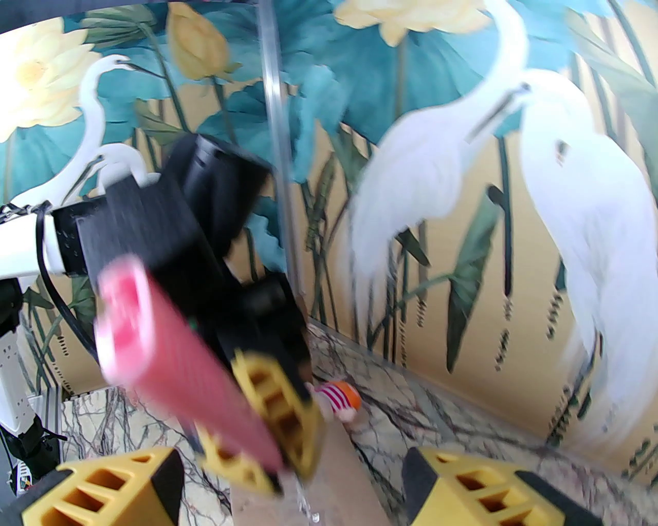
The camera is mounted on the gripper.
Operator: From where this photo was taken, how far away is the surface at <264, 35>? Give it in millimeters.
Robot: Its depth is about 772 mm.
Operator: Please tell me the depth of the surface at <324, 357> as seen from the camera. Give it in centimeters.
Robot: About 77.6 cm from the camera.
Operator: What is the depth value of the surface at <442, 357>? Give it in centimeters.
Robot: I'd say 61.5 cm.
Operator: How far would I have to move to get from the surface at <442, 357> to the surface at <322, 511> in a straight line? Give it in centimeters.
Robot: roughly 45.7 cm
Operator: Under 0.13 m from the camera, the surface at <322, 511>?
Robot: no
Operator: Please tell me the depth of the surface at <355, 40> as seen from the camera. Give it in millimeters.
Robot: Somewhere near 575 mm.
